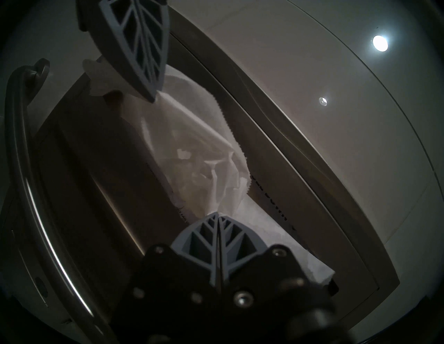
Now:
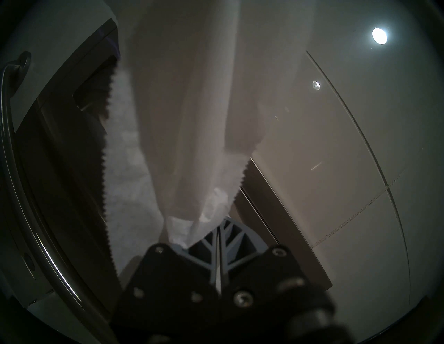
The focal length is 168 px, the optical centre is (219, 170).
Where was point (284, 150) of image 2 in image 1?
[345, 137]
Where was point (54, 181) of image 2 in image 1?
[75, 189]
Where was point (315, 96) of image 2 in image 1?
[362, 83]
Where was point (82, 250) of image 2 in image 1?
[107, 272]
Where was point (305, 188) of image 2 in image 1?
[372, 178]
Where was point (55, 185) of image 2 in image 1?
[77, 194]
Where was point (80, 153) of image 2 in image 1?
[111, 155]
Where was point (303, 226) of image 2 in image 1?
[374, 221]
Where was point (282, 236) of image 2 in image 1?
[356, 235]
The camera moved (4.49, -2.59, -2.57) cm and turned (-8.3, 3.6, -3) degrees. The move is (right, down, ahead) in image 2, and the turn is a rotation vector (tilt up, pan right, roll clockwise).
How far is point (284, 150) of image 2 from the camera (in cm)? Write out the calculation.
Match in image 1: (345, 137)
Lens distortion: too large to triangulate
Depth ≈ 17.5 cm
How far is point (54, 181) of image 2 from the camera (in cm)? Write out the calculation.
Match in image 1: (75, 189)
Lens distortion: too large to triangulate
Depth ≈ 19.4 cm
